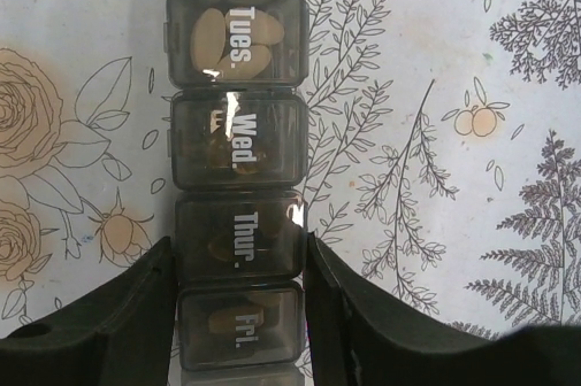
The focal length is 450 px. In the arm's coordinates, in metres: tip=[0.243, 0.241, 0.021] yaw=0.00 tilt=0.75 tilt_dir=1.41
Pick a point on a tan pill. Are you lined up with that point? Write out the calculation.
Tan pill: pixel (208, 30)
Spot straight below the gripper: (242, 247)
Error right in the image ≈ -0.012 m
Error up in the image ≈ 0.065 m
Image right, in the arm's axes = (cos(yaw), sin(yaw)) = (cos(0.00), sin(0.00)) = (1.000, 0.000)
Image up, in the arm's axes = (-sin(yaw), cos(yaw)) = (0.000, 1.000)
Move = error right * image right + error up * image up = -0.012 * (1.000, 0.000) + 0.065 * (0.000, 1.000) = (-0.012, 0.065) m
Goal = tip + move = (0.243, 0.241) + (-0.012, 0.065) = (0.231, 0.306) m
Length of the move = sqrt((-0.012)^2 + 0.065^2) = 0.066 m
Lined up (within 0.02 m)? 0.066 >= 0.02, so no
